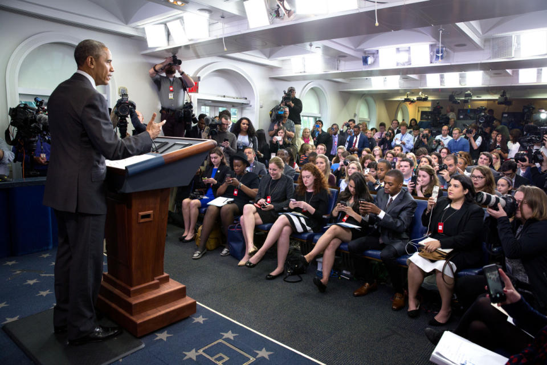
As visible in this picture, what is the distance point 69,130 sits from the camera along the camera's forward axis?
6.25 ft

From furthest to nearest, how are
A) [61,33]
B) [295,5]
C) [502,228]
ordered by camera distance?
[61,33] → [295,5] → [502,228]

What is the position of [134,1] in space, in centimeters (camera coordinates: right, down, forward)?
(-232, -302, 610)

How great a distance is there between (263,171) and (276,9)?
7.18 ft

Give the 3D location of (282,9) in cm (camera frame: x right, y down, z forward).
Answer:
(12, -227, 479)

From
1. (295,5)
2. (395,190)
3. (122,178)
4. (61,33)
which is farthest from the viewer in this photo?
(61,33)

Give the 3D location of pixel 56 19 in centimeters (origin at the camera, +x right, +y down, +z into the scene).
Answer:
(-333, -250, 559)

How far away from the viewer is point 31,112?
446cm

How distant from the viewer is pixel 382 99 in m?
16.0

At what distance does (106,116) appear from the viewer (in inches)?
77.4

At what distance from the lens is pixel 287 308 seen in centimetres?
292

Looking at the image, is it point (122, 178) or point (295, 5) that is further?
point (295, 5)

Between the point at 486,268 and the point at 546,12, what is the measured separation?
5.80 meters

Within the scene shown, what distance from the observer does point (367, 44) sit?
7.78m

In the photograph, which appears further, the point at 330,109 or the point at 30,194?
the point at 330,109

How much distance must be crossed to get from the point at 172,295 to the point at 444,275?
201 cm

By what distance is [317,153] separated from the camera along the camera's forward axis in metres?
6.04

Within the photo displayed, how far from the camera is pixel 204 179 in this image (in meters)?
4.80

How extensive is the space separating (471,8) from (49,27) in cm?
592

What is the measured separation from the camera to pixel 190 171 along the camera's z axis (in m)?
2.33

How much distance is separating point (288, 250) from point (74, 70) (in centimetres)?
518

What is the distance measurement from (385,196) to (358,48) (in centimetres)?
548

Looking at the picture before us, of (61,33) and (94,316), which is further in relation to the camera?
(61,33)
